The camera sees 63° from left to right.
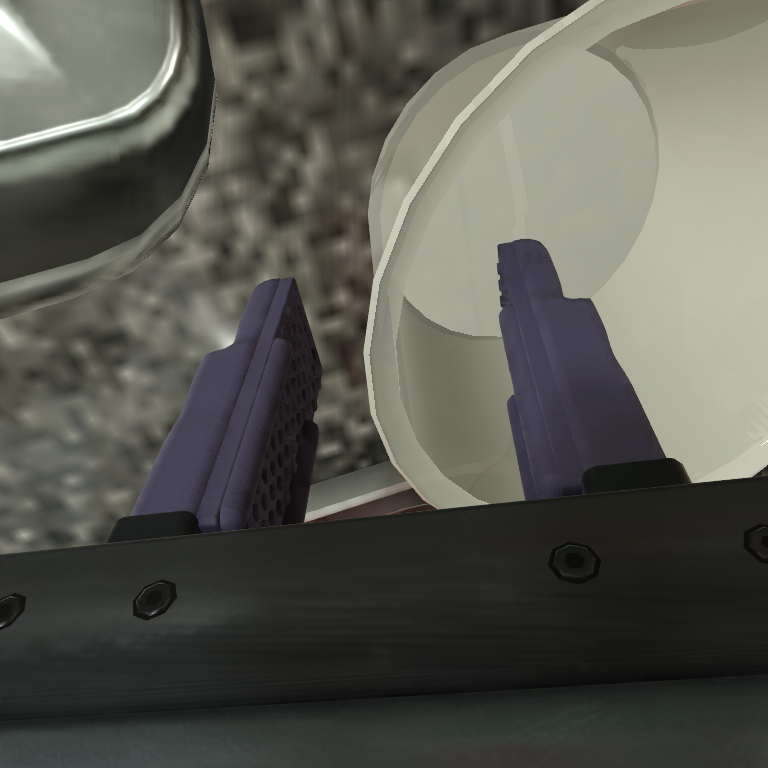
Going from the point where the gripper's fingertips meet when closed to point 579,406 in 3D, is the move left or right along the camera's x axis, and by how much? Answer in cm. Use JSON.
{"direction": "right", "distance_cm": 2.4}

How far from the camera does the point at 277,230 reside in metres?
0.18

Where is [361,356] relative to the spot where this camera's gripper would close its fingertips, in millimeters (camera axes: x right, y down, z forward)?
(-12, 9, 59)

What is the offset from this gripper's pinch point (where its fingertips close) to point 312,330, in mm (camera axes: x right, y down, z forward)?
(-28, 1, 49)

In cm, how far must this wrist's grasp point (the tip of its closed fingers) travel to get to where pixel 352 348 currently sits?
5.9

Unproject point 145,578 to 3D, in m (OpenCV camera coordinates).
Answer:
(-0.026, 0.021, 0.068)

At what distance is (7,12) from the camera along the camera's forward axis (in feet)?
0.94

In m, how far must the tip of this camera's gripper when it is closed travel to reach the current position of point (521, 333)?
0.05

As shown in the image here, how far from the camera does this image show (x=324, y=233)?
0.18 meters

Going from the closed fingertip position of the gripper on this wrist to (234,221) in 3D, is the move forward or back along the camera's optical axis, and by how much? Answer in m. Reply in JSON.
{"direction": "forward", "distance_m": 0.024}

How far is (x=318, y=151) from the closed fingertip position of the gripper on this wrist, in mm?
55

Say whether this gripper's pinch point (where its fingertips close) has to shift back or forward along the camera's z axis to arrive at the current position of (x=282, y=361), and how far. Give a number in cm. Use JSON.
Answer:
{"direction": "back", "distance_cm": 3.2}

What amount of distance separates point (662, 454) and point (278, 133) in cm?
13.1

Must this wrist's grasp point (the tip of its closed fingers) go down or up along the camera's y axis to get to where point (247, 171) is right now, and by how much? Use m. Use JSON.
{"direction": "up", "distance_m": 0.040}

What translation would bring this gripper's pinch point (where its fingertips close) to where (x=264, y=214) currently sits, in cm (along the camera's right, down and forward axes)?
(-3.9, -3.0, 2.5)

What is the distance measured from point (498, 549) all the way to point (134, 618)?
0.125ft

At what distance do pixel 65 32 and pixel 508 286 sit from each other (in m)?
0.29

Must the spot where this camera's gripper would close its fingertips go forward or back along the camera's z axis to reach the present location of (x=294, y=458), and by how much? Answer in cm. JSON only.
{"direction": "back", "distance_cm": 2.4}

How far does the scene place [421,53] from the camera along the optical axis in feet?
0.54

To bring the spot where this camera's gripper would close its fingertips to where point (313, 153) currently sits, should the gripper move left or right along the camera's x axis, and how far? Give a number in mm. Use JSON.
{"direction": "left", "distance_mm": 24}
